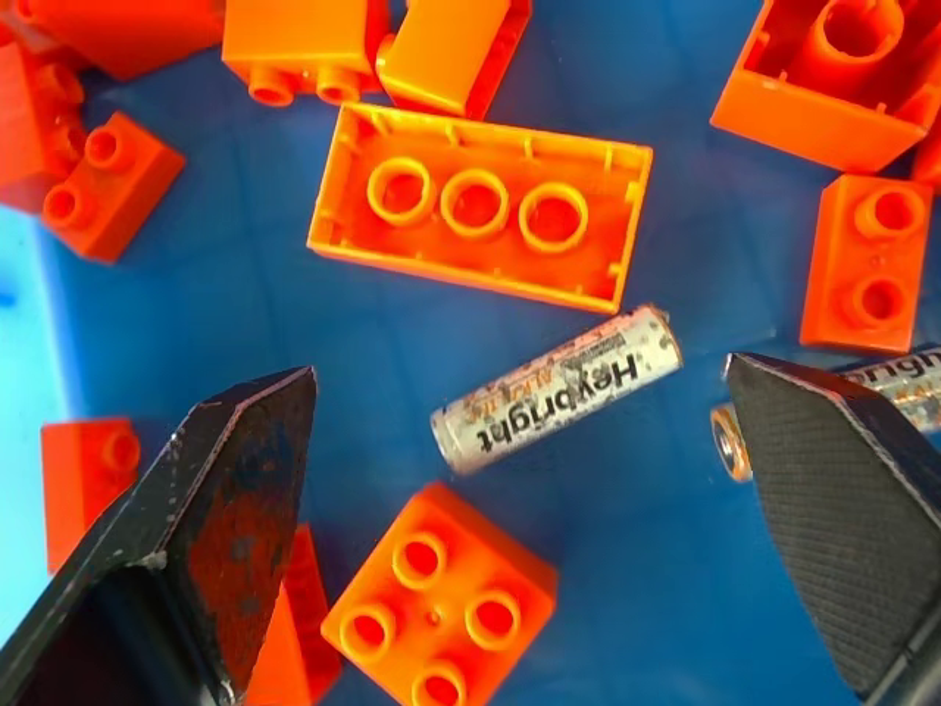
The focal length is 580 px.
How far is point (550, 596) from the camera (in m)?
0.097
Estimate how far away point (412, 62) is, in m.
0.109
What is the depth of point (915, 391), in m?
0.095
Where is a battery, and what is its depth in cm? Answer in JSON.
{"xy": [625, 353], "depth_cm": 10.2}
